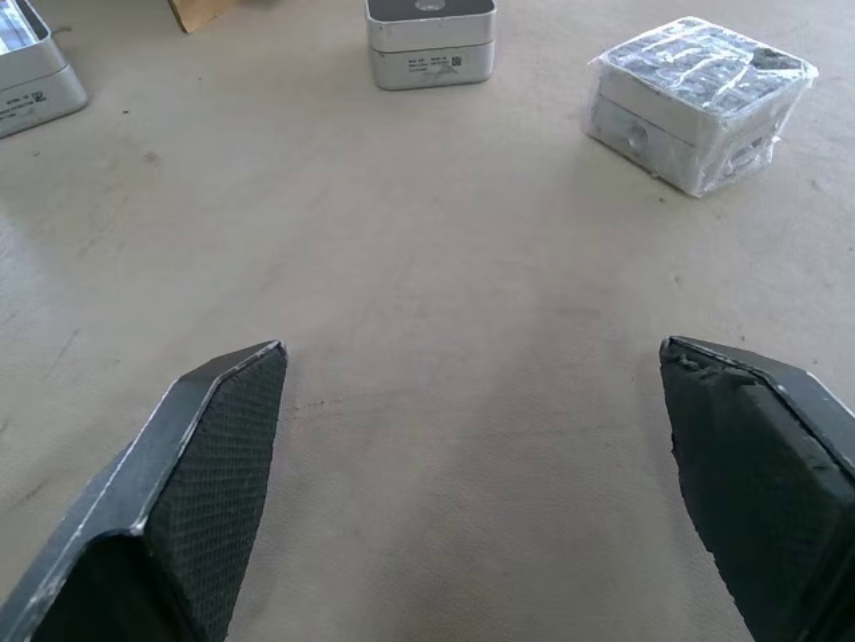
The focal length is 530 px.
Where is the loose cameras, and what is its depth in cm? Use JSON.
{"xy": [432, 39], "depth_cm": 16.6}
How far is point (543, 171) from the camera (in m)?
0.157
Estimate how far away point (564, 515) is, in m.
0.094
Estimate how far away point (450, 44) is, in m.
0.168
